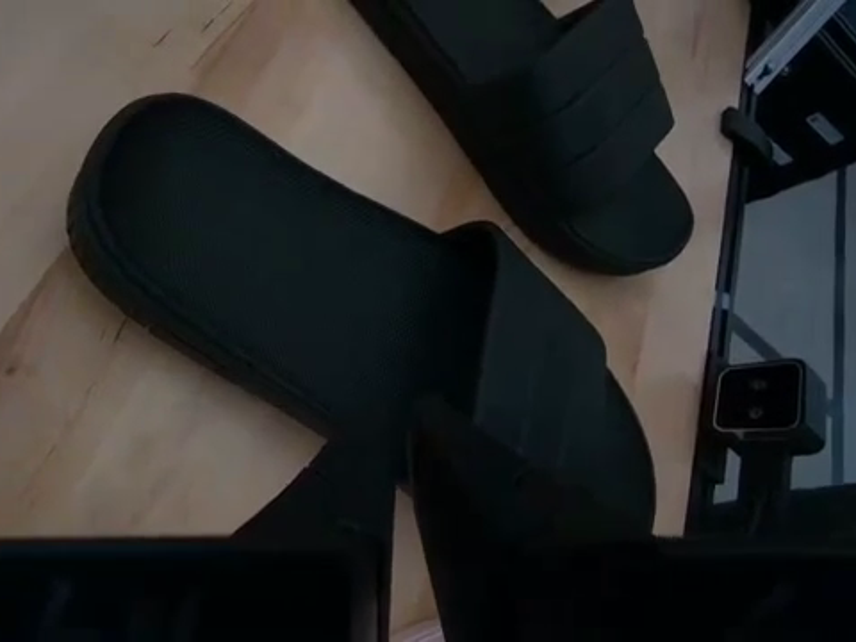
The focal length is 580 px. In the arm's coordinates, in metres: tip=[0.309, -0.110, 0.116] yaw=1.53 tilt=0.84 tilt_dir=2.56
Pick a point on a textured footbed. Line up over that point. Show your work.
Textured footbed: pixel (270, 270)
Spot straight below the gripper: (209, 479)
Error right in the image ≈ 0.005 m
Error up in the image ≈ 0.070 m
Image right, in the arm's axes = (cos(yaw), sin(yaw)) = (cos(1.53), sin(1.53)) = (0.041, 0.999)
Image up, in the arm's axes = (-sin(yaw), cos(yaw)) = (-0.999, 0.041)
Move = error right · image right + error up · image up = 0.005 · (0.041, 0.999) + 0.070 · (-0.999, 0.041) = (-0.070, 0.008) m
New position = tip + move = (0.309, -0.110) + (-0.070, 0.008) = (0.239, -0.102) m
Length of the move = √((-0.070)² + 0.008²) = 0.070 m
Lined up before moving (within 0.02 m)? 0.070 ≥ 0.02, so no
